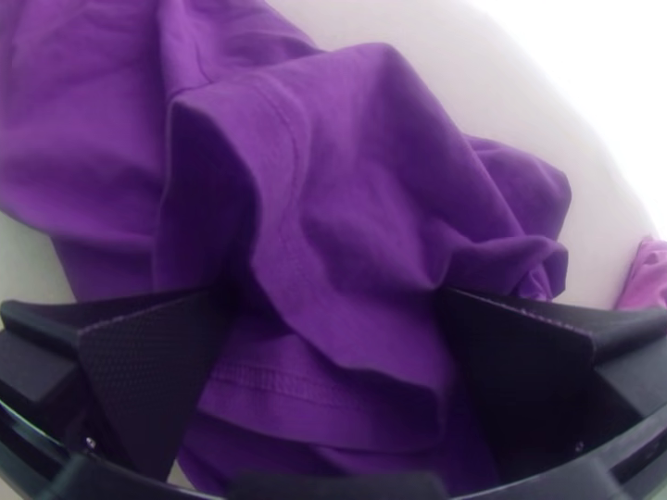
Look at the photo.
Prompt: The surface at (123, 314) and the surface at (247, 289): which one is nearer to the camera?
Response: The surface at (123, 314)

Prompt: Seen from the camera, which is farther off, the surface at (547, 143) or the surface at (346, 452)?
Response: The surface at (547, 143)

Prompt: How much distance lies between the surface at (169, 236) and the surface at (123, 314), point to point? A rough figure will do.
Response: 4 cm

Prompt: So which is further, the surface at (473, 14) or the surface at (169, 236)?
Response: The surface at (473, 14)

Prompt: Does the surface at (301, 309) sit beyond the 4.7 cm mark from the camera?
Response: Yes

